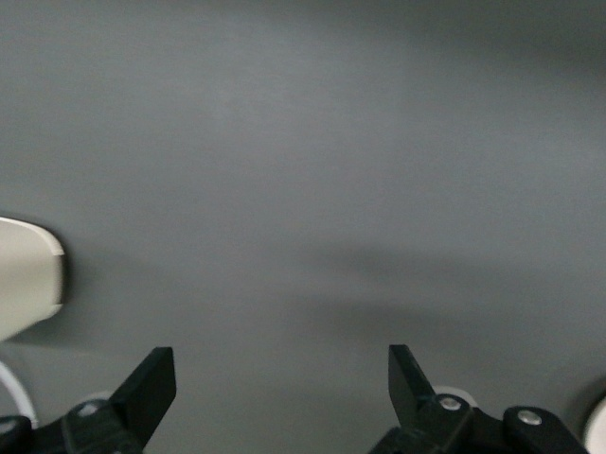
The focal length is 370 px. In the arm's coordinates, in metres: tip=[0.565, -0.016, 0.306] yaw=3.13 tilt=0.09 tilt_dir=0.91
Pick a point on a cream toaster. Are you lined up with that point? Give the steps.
Cream toaster: at (28, 288)
Going straight down, the gripper lands at: (311, 240)
Error right in the image ≈ -0.332 m
Error up in the image ≈ -0.044 m
Image right, in the arm's axes = (cos(yaw), sin(yaw)) = (cos(3.13), sin(3.13)) = (-1.000, 0.012)
Image up, in the arm's axes = (-sin(yaw), cos(yaw)) = (-0.012, -1.000)
Move = error right × image right + error up × image up = -0.332 × (-1.000, 0.012) + (-0.044) × (-0.012, -1.000) = (0.333, 0.040) m
Target = tip + move = (0.565, -0.016) + (0.333, 0.040) = (0.898, 0.024) m
Distance to move = √(0.333² + 0.040²) = 0.335 m
Lined up (within 0.02 m)? 0.335 ≥ 0.02, so no
